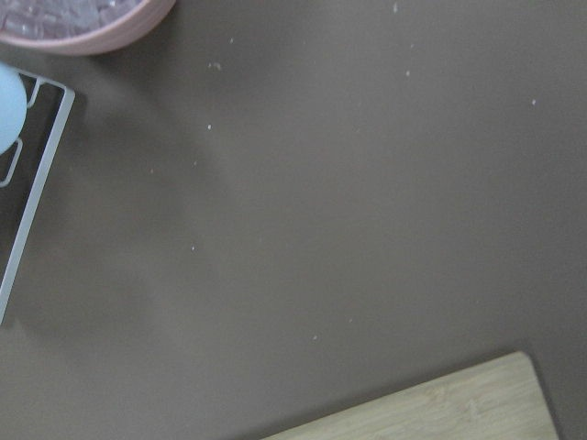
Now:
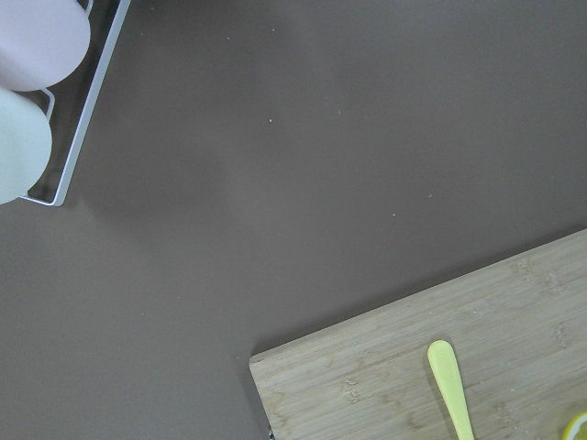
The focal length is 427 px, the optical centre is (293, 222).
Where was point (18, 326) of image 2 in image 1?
out of view
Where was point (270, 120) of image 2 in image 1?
[194, 245]
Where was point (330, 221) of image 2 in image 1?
[252, 343]
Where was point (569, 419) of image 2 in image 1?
out of view
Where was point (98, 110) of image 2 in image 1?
[31, 237]
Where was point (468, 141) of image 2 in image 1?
[391, 264]
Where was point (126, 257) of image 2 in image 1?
[59, 375]
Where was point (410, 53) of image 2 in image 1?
[333, 177]
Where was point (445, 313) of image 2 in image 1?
[361, 438]
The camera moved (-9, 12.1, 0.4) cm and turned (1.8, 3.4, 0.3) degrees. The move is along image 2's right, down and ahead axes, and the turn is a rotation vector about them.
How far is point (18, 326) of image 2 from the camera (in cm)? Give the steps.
Match in image 1: out of view, so can't triangulate
Depth by eye ≈ 35.2 cm
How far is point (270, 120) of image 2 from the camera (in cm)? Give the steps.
Match in image 1: (194, 245)
Lens distortion: small
Corrected for the turn = (194, 245) rotated by (-1.8, -3.4, -0.3) degrees = (167, 260)
Shift in y = 260 - 120 = 140 px
Pixels from centre = 260 - 222 = 38 px
Depth = (focal length × move down - pixels from centre × move ahead) / shift = (427 × 12.1 - 38 × 0.4) / 140 = (5166.7 - 15.2) / 140 = 5151.5 / 140 = 36.8 cm
